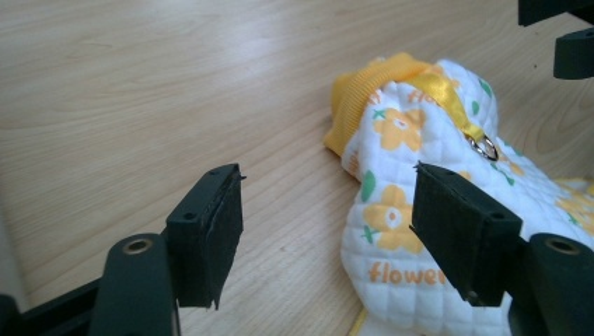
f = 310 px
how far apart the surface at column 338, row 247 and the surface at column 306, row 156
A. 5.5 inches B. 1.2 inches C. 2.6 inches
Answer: C. 2.6 inches
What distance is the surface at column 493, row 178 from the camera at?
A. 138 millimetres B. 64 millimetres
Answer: A. 138 millimetres
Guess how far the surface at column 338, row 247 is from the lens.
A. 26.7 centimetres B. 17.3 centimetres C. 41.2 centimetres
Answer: B. 17.3 centimetres
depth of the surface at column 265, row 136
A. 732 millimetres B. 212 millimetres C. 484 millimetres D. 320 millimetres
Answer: B. 212 millimetres
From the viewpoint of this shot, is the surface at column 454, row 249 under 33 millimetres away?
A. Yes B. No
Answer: B. No
